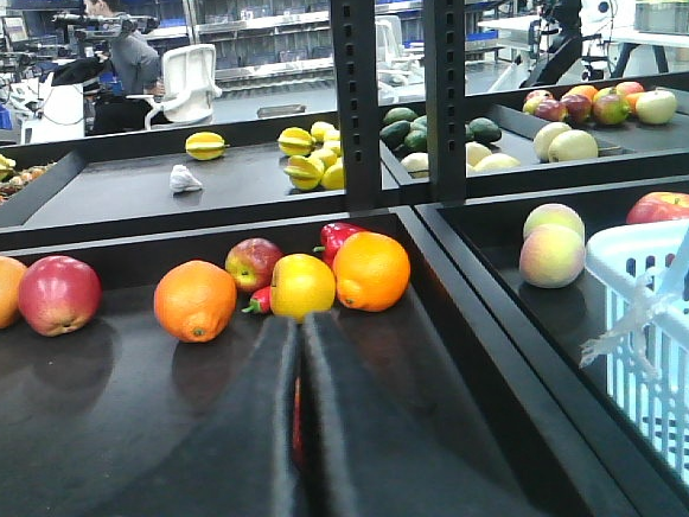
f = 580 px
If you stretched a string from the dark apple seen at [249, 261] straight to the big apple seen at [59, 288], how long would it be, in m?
about 0.23 meters
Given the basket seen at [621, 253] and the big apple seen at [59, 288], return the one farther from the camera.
the big apple
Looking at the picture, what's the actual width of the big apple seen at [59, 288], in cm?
about 9 centimeters
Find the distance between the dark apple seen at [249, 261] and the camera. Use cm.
about 75 centimeters
